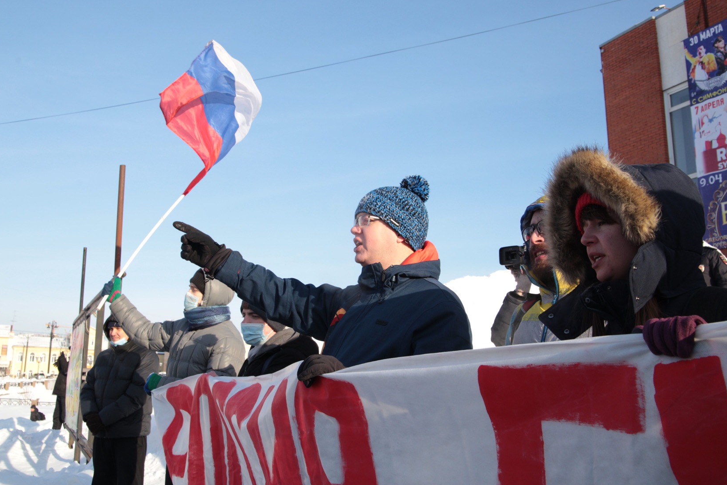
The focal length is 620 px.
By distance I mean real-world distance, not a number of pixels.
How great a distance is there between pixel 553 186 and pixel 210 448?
221 cm

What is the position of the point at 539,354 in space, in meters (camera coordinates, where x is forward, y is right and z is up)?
(1.70, 0.48, -0.31)

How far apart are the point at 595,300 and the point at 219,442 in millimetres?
2089

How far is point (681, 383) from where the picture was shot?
1407 mm

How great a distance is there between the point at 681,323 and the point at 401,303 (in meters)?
1.40

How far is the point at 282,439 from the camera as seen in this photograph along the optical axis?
2.51 m

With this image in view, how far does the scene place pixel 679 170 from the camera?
6.65ft

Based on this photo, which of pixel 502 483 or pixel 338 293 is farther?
pixel 338 293

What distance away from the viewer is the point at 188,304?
5.01 meters

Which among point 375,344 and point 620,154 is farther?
point 620,154

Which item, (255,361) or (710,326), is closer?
(710,326)

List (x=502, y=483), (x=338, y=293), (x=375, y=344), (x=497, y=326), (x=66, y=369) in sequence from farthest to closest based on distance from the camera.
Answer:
(x=66, y=369)
(x=497, y=326)
(x=338, y=293)
(x=375, y=344)
(x=502, y=483)

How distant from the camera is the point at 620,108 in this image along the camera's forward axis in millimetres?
14278

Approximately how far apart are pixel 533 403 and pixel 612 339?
283 millimetres

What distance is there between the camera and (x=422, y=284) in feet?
9.11

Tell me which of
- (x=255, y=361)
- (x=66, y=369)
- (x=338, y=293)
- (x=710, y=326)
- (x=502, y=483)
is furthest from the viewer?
(x=66, y=369)

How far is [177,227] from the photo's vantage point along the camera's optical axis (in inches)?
128

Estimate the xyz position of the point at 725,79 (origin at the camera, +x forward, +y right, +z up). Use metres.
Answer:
(11.70, 6.74, 3.03)

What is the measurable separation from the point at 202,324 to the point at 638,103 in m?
12.2

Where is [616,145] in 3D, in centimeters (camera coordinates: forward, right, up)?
(1428, 577, 222)

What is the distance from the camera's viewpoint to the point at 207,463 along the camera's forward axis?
326 cm

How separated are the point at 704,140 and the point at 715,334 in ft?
40.3

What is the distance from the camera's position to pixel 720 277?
3.54 meters
